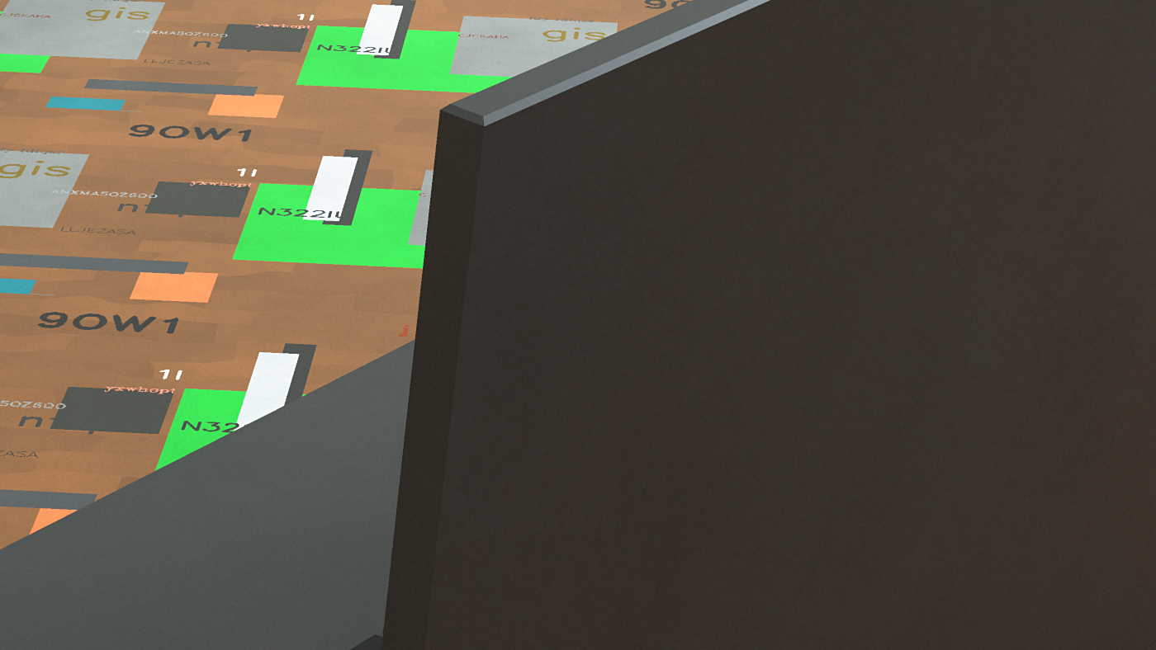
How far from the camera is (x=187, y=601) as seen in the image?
0.863 m

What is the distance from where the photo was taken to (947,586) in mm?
744

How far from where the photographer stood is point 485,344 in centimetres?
55.2

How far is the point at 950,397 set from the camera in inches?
28.03

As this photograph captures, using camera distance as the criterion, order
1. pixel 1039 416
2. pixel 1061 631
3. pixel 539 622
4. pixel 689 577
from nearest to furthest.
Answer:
pixel 539 622
pixel 689 577
pixel 1039 416
pixel 1061 631

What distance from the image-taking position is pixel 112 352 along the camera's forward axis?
1031 millimetres

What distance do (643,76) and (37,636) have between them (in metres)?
0.329

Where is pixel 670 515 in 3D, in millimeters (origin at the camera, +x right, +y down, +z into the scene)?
(16, 33, 625)

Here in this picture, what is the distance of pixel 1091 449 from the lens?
78.8cm

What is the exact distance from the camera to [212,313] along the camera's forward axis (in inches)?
41.76

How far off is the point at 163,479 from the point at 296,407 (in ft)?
0.184

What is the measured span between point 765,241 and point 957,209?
75mm

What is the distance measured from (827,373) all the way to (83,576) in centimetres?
27.4

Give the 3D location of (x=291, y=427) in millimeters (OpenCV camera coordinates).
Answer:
(-75, 27, 958)

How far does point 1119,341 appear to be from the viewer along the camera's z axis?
0.780 meters

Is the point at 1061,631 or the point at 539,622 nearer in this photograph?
the point at 539,622

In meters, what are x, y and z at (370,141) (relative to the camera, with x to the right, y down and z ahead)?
(-0.068, -0.060, 1.202)

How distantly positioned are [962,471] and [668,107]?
0.179 metres

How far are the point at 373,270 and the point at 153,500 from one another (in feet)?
0.646

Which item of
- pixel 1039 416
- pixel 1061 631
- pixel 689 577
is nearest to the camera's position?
pixel 689 577

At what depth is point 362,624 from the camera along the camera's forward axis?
856mm

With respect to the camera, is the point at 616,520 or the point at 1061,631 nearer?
the point at 616,520
